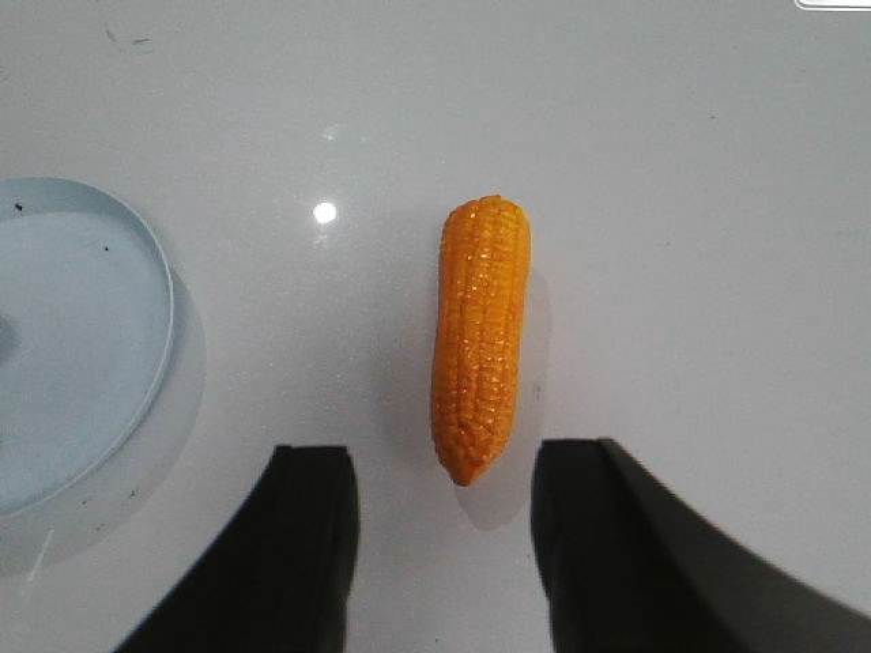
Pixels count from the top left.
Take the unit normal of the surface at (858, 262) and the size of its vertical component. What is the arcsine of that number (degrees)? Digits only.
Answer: 90
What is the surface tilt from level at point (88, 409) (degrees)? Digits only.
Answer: 1
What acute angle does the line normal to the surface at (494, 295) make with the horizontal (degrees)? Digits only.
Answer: 76
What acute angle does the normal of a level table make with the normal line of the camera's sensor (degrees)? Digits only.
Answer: 21
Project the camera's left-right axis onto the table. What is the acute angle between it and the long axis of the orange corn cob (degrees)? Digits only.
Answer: 86
